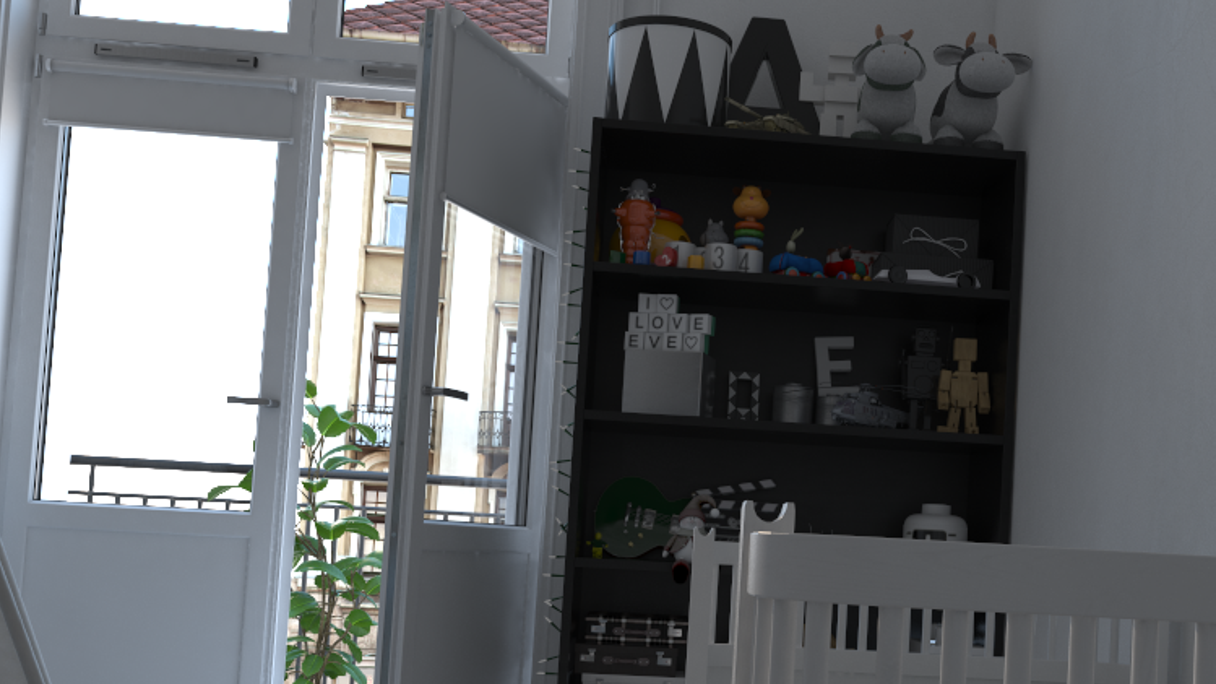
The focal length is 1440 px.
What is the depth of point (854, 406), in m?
3.083
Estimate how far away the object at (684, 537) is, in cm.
293.7
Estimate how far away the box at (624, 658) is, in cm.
309.8
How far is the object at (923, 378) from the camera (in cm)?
320.3
